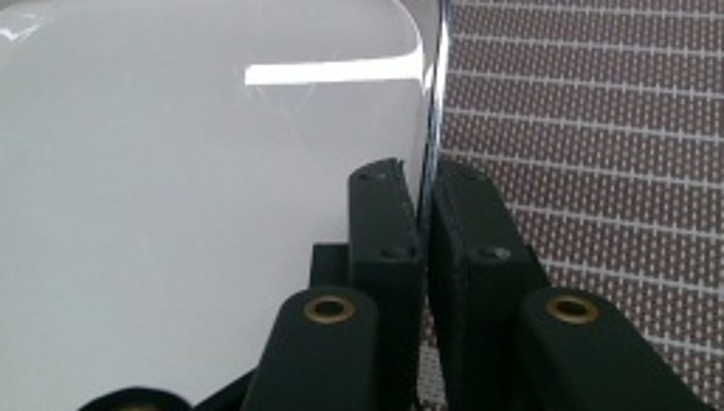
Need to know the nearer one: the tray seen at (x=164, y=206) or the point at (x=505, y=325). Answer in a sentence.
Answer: That's the point at (x=505, y=325).
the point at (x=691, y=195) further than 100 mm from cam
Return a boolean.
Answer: true
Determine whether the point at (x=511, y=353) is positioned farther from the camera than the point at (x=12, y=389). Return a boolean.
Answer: false
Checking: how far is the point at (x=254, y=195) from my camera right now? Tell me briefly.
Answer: Maybe 139 mm.
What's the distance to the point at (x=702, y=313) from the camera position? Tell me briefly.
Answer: 129 mm from the camera.
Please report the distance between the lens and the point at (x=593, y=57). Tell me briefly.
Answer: Roughly 162 mm from the viewpoint.
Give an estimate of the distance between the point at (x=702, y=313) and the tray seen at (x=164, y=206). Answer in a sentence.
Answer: That's roughly 123 mm.
